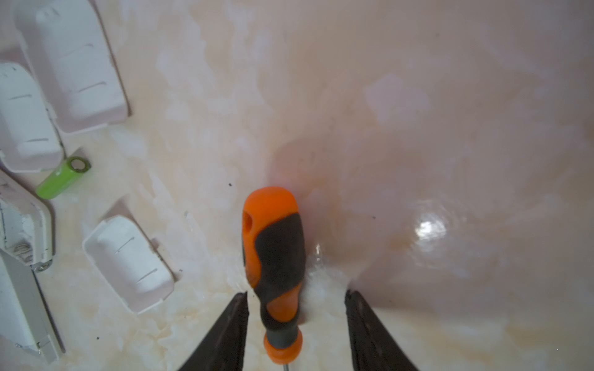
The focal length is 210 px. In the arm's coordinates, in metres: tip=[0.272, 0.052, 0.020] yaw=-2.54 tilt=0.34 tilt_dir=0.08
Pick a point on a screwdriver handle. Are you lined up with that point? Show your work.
Screwdriver handle: at (276, 251)
Going straight down, the gripper lands at: (292, 304)
Gap right in the image ~ -0.004 m
Gap up in the image ~ 0.032 m
Image right, in the arm's axes = (cos(yaw), sin(yaw)) = (cos(-2.54), sin(-2.54)) = (-0.824, -0.566)
Image up, in the arm's axes = (-sin(yaw), cos(yaw)) = (0.566, -0.824)
Move = gap right * image right + gap up * image up = -0.004 * (-0.824, -0.566) + 0.032 * (0.566, -0.824) = (0.021, -0.024) m
Goal = tip + move = (0.272, 0.052) + (0.021, -0.024) = (0.293, 0.028) m
Distance to move = sqrt(0.021**2 + (-0.024)**2) = 0.032 m
Lined up (within 0.02 m)? 0.032 >= 0.02, so no
